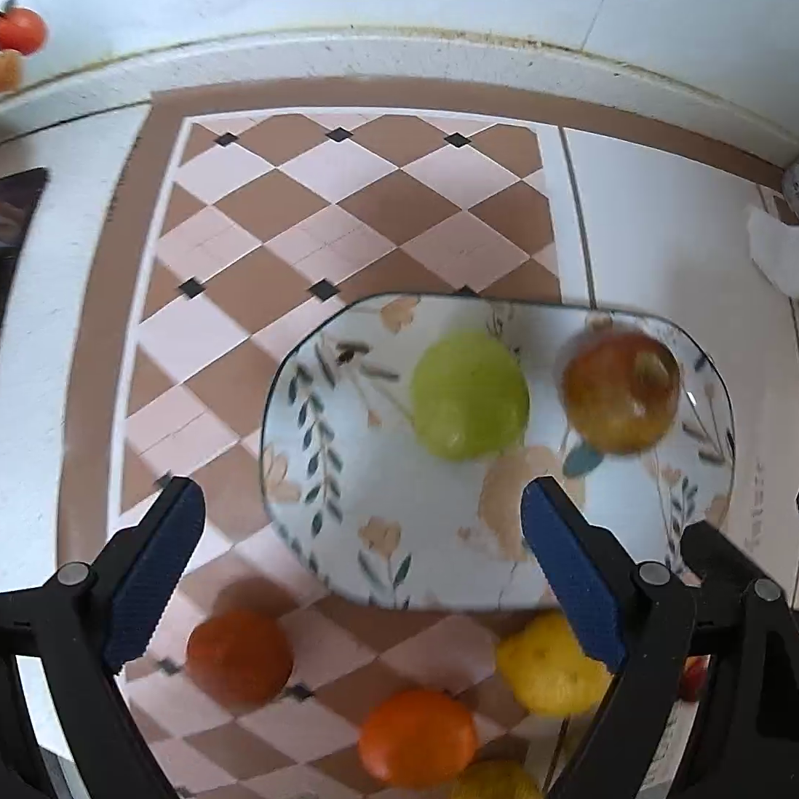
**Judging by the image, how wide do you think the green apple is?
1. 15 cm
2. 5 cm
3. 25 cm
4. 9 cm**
2. 5 cm

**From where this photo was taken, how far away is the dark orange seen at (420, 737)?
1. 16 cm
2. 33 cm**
1. 16 cm

